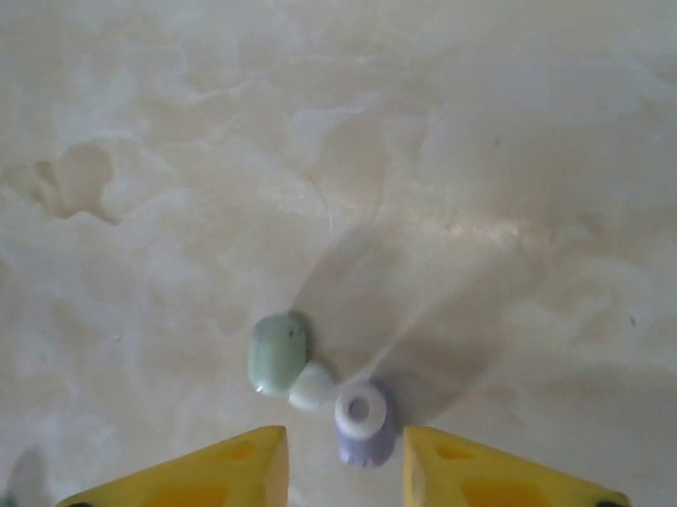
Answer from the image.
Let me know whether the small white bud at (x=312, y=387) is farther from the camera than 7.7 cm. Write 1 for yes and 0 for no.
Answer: 1
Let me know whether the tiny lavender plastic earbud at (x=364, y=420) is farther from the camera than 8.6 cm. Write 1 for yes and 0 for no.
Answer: 1
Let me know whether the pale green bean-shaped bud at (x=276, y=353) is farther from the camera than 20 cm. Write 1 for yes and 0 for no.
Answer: 0
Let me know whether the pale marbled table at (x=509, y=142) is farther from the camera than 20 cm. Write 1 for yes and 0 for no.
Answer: 0
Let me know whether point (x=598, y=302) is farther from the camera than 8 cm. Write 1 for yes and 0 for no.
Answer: 1
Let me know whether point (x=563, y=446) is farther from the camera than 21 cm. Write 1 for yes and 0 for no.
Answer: 0
